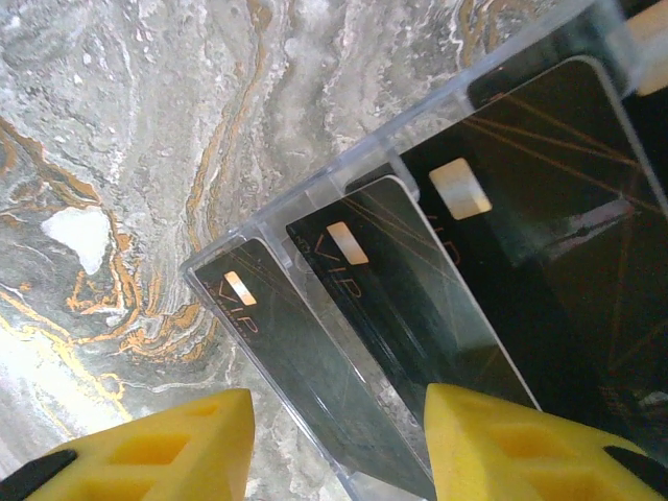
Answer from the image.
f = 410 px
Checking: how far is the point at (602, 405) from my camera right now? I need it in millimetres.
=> Depth: 70 mm.
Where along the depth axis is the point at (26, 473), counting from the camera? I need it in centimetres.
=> It's roughly 5.9 cm from the lens.
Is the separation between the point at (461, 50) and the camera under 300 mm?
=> Yes
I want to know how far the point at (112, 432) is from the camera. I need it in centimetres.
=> I'd estimate 7.1 cm.
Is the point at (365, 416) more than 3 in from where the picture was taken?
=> Yes
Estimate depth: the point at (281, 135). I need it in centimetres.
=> The depth is 13.6 cm.
